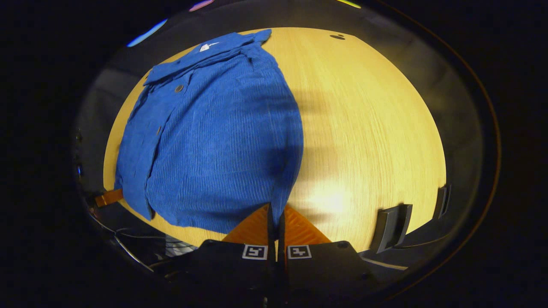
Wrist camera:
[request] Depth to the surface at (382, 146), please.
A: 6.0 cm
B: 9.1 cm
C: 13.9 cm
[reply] C: 13.9 cm
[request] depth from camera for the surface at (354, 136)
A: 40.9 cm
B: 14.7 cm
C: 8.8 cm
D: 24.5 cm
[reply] B: 14.7 cm
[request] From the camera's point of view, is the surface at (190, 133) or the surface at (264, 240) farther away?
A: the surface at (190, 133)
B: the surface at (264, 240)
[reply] A: the surface at (190, 133)
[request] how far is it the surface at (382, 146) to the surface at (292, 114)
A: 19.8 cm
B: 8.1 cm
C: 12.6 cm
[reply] C: 12.6 cm
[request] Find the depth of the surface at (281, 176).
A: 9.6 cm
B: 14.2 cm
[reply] B: 14.2 cm
